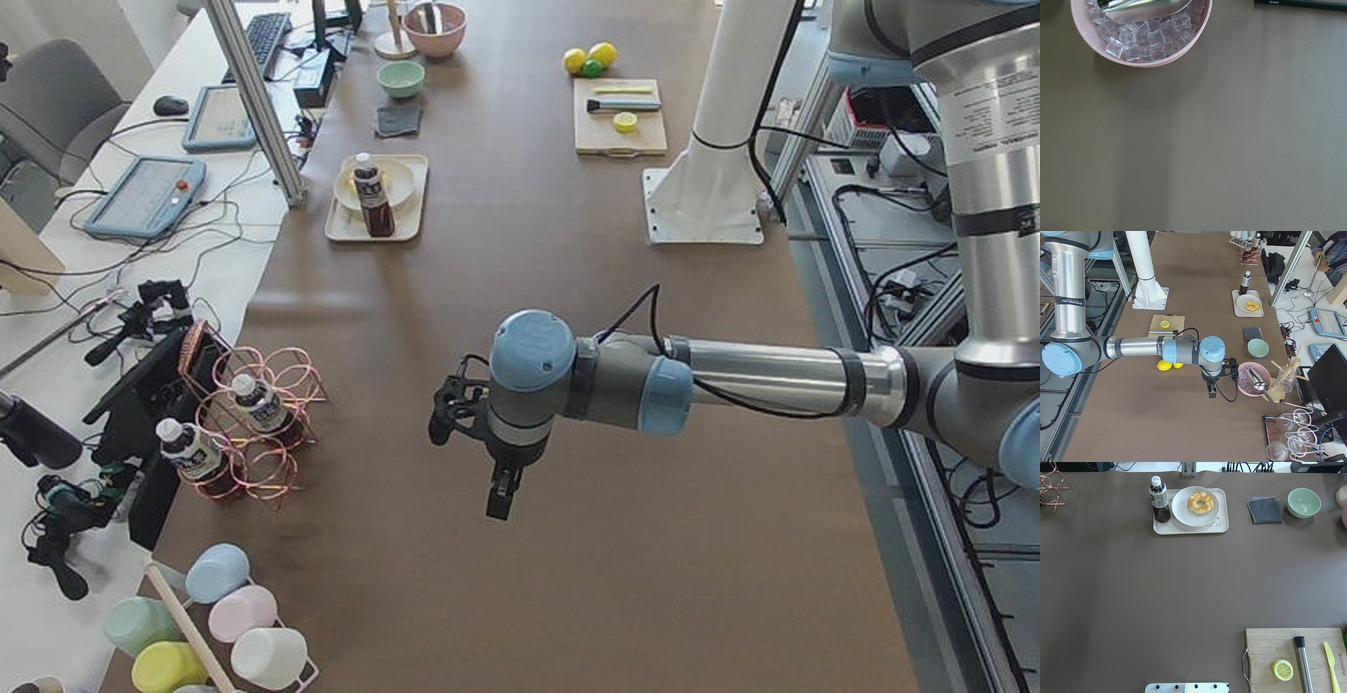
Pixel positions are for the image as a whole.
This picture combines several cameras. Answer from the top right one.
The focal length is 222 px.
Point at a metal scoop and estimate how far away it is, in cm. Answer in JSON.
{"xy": [1143, 8], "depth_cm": 32.2}
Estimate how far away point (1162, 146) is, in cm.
39.1
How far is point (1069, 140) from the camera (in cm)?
39.2
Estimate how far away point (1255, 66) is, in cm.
39.6
